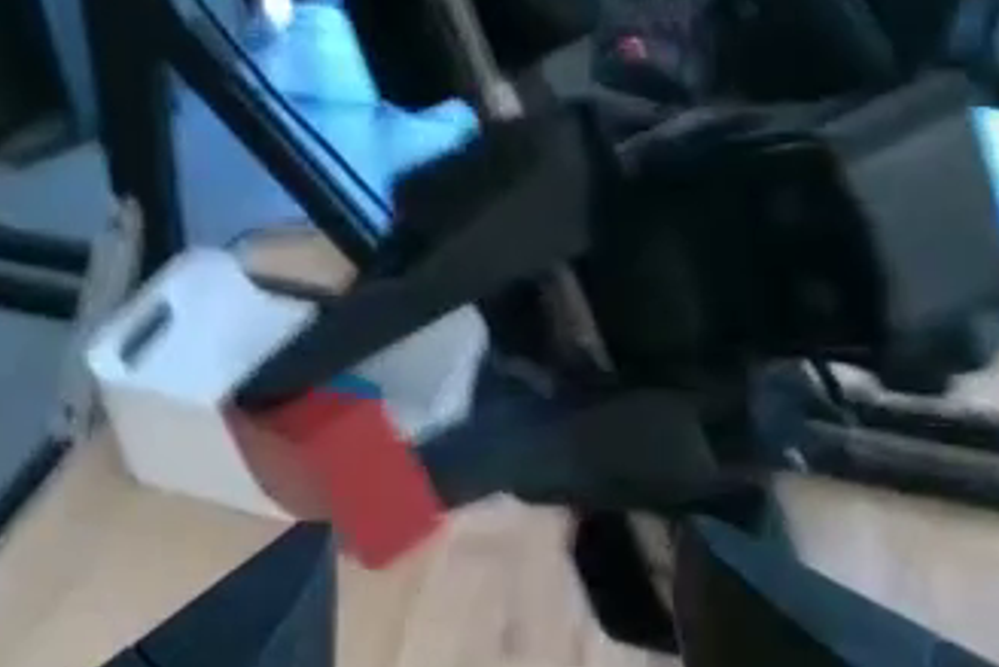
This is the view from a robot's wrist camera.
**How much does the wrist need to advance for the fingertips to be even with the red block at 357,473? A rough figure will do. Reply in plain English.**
The remaining forward travel before the fingers are even with the red block at 357,473 is 7 centimetres.

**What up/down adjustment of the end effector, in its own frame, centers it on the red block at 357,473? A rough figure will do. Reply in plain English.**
The up/down move of the end effector in its own frame that lines it up with the red block at 357,473 is 2 centimetres down.

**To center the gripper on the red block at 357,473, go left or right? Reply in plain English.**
For alignment with the red block at 357,473, the direction of travel is left.

